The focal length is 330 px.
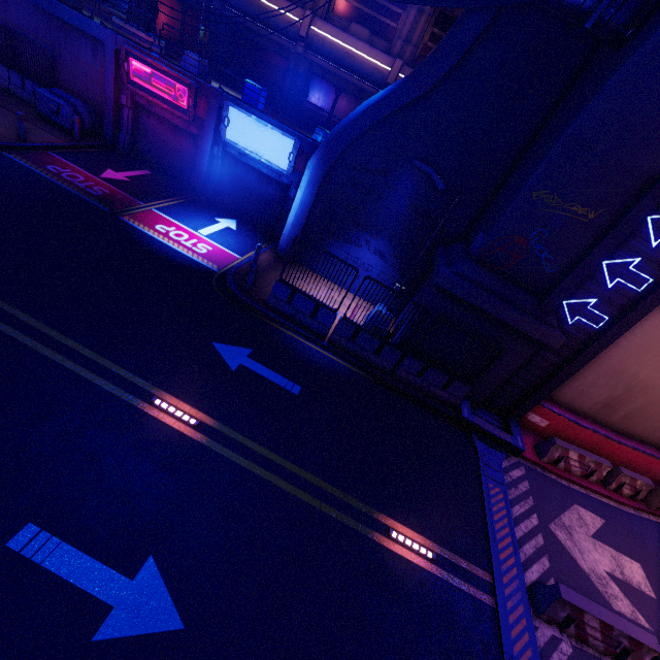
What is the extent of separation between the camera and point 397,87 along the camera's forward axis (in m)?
11.1

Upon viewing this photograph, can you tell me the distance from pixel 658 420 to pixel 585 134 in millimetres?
11148

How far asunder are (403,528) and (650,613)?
755 centimetres

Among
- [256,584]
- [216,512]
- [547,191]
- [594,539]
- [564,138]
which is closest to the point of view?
[256,584]

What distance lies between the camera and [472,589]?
7.37m

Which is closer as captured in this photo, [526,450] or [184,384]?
[184,384]

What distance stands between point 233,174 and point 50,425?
14367 mm

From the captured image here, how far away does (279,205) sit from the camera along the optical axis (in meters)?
17.0

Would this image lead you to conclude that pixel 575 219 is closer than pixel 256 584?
No

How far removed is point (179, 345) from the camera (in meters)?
9.16

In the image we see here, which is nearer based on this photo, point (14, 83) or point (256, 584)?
point (256, 584)

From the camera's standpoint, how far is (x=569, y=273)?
970cm

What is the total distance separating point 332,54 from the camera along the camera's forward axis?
55.8ft

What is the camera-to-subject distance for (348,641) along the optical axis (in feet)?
18.9

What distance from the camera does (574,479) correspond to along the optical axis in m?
11.8

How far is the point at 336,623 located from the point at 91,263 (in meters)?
11.3

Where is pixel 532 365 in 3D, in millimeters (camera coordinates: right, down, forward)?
(7091, 1245, 11547)

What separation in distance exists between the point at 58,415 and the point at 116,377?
132 centimetres

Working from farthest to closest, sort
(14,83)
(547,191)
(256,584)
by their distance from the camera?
(14,83), (547,191), (256,584)

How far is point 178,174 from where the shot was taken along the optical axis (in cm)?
1772

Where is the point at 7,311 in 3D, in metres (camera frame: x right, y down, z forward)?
(-7.63, -0.43, 7.82)

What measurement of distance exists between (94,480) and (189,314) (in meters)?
5.34

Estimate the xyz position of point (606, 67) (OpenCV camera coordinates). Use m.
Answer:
(6.69, -6.34, 7.98)
